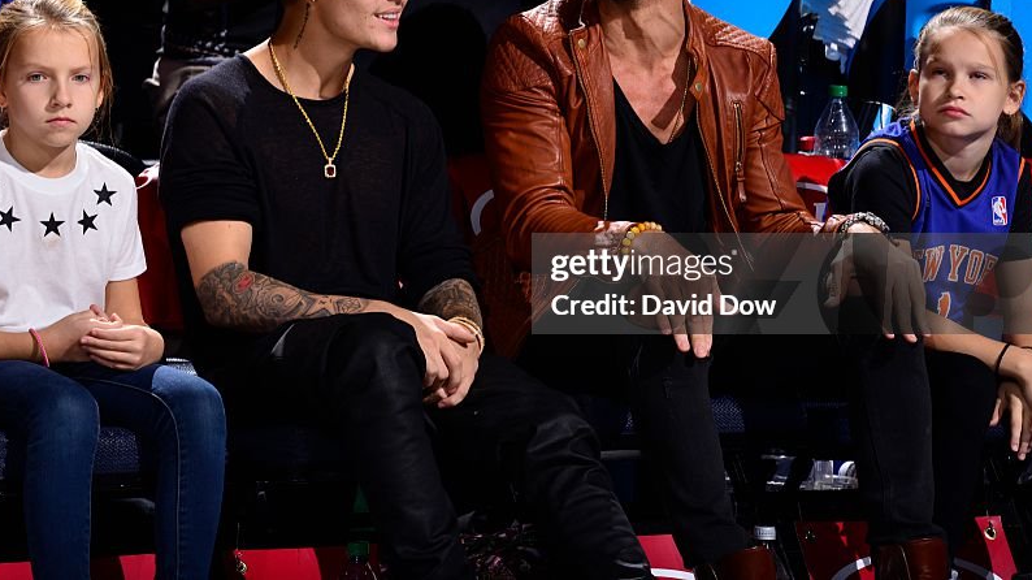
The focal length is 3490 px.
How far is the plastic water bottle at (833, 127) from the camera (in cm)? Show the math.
Edges: (846, 86), (832, 158)
True span ≈ 21.7 cm
Span in pixels = √((846 − 832)² + (158 − 86)²) = 73 px
Distance = focal length × true span ÷ span in pixels = 3490 × 21.7 ÷ 73 = 1037.4 cm
